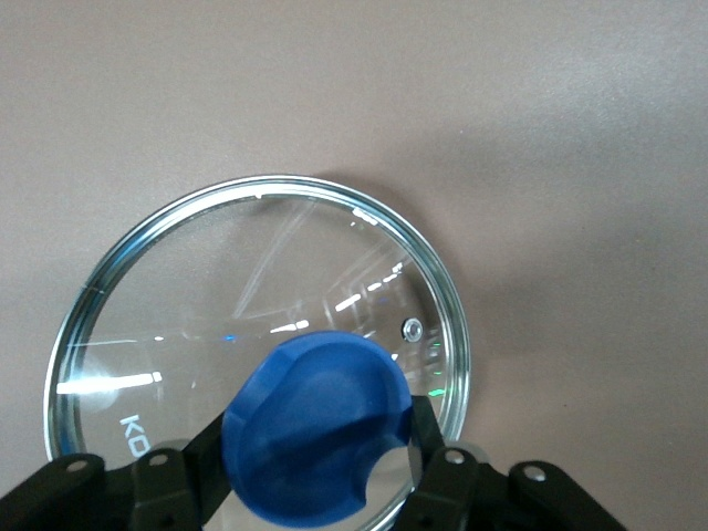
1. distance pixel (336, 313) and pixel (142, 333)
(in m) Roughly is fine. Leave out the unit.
0.10
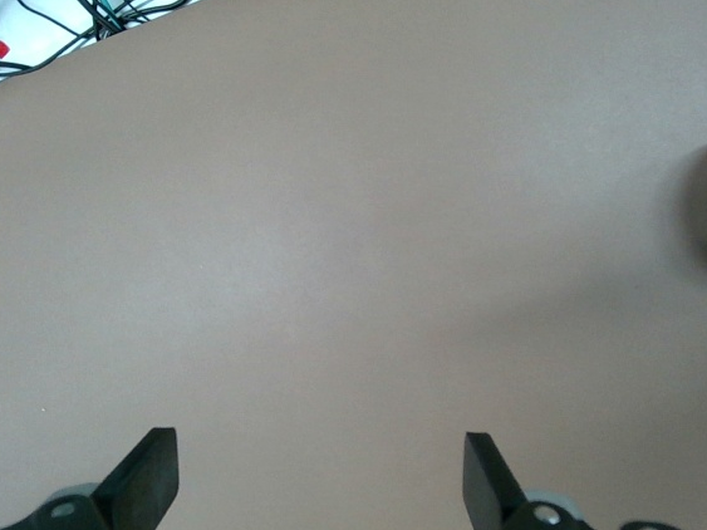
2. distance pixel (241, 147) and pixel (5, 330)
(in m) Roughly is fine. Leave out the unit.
0.40
